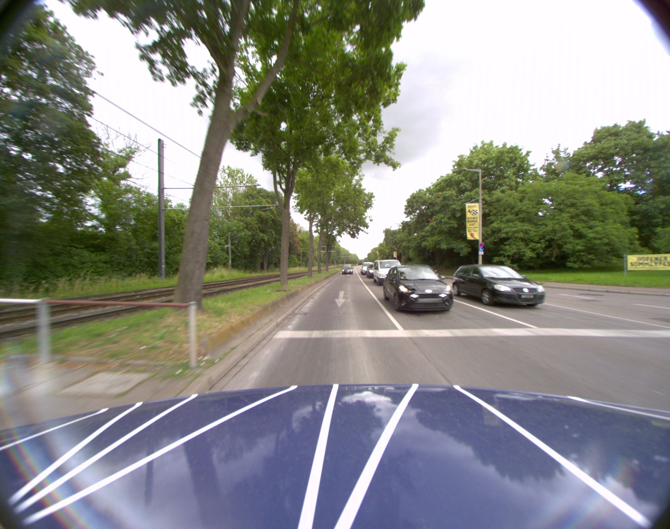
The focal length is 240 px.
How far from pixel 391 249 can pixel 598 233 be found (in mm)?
47536

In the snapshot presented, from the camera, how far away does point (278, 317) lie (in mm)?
6998

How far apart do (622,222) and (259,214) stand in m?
39.4

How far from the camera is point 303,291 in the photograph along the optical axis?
479 inches

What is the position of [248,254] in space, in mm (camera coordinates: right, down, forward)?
(-14141, -1996, 37919)

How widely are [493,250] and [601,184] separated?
382 inches

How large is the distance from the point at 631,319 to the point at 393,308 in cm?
658

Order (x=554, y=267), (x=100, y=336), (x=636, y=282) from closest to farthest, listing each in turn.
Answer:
(x=100, y=336) < (x=636, y=282) < (x=554, y=267)

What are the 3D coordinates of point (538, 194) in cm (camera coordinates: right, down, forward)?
(1836, -653, 2133)

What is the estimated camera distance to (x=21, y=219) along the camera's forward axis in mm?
10346

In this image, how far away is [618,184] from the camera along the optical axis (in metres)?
23.2

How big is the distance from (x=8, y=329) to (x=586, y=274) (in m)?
30.6

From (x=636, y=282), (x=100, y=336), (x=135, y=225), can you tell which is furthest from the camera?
(x=135, y=225)

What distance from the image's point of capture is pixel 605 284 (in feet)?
46.1

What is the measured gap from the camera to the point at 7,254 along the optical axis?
38.4ft

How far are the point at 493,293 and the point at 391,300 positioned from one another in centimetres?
336

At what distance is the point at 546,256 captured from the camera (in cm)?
2515

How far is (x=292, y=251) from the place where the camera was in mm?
54417

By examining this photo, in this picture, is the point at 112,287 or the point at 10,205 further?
the point at 112,287

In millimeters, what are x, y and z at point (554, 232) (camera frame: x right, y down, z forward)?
(19191, -3037, 20667)

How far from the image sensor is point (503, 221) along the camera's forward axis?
2800cm

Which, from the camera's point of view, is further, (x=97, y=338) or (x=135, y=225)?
(x=135, y=225)

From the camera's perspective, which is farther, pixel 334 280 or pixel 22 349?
pixel 334 280
